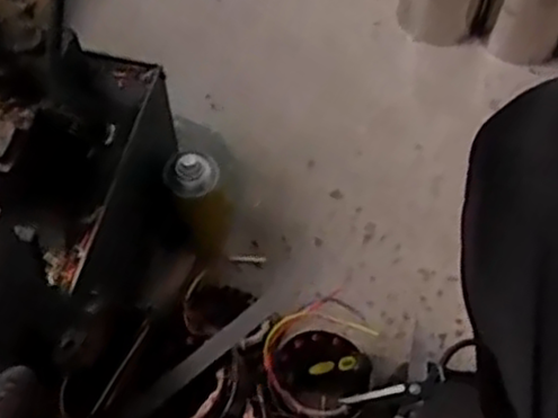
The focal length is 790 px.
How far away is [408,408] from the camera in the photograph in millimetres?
873

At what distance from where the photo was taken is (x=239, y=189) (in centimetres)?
103.9

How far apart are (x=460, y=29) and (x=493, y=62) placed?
0.235ft

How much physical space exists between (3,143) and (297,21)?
661 mm

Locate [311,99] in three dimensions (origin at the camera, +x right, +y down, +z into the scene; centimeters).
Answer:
(4.4, -15.0, 112.2)

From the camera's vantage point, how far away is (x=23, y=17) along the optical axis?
73.1cm

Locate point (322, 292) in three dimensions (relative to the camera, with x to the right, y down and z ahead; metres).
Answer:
(0.054, 0.104, 0.976)

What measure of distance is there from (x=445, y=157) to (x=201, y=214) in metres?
0.337

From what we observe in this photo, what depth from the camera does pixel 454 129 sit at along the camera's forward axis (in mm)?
1108

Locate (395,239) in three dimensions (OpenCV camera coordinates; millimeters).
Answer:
(147, 41, 1020)

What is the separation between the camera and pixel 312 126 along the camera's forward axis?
1089mm

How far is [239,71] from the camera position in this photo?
1125 millimetres

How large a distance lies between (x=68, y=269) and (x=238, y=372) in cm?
20.0

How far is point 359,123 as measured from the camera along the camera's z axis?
3.611 ft

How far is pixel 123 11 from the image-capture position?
1.248 meters

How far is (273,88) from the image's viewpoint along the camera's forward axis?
1115 mm

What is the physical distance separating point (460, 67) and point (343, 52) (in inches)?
6.88

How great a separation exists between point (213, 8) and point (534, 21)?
0.469m
